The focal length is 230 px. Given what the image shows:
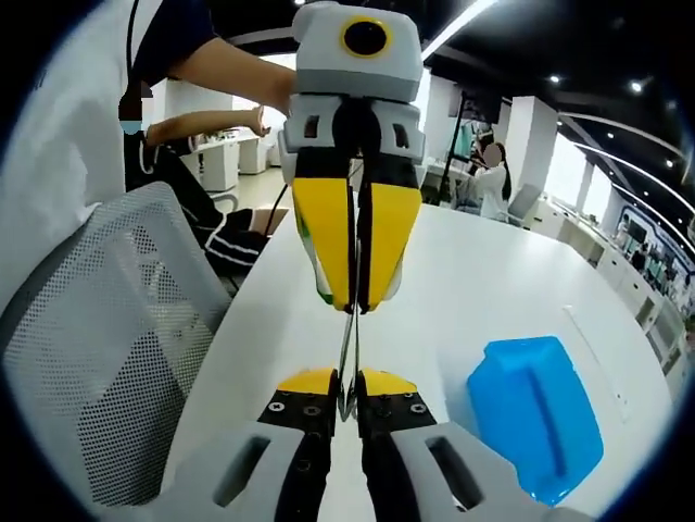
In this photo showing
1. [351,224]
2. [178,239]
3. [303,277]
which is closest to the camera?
[351,224]

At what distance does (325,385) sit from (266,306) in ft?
0.577

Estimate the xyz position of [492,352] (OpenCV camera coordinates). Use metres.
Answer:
(0.121, 0.073, 0.157)

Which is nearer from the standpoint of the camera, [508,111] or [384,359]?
[384,359]

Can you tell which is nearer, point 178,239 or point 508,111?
point 178,239

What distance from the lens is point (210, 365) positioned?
0.550ft

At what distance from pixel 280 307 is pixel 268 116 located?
4.599 metres

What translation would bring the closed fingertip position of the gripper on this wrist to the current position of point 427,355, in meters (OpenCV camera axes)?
(0.076, 0.030, 0.090)

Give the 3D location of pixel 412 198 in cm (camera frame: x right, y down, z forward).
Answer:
(2.5, -2.7, 8.7)

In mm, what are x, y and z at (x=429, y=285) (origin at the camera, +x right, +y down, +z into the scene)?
(115, 28, 318)

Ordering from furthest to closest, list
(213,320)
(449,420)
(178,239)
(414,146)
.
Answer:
(213,320), (178,239), (449,420), (414,146)

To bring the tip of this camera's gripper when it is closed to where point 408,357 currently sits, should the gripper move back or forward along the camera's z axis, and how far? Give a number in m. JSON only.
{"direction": "forward", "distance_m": 0.087}

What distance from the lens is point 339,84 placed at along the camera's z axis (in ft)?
0.350

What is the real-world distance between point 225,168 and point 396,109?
3.301 metres

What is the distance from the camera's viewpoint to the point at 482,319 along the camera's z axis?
0.881 feet

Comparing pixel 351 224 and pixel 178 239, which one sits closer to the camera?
pixel 351 224

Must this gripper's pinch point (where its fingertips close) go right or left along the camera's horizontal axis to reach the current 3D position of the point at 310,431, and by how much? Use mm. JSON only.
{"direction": "left", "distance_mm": 17}

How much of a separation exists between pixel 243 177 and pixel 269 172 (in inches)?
22.11

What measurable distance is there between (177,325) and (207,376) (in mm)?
69

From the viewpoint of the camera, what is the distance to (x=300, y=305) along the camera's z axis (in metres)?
0.255

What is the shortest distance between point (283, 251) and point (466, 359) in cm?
29.0

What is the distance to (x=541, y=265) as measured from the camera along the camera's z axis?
0.446 m

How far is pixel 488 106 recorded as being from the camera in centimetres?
117.3

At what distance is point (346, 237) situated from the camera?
7.9 cm

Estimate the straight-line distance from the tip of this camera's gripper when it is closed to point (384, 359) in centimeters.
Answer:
9.2

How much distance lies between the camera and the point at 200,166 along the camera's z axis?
2.620 metres

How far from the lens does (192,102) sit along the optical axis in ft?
8.807
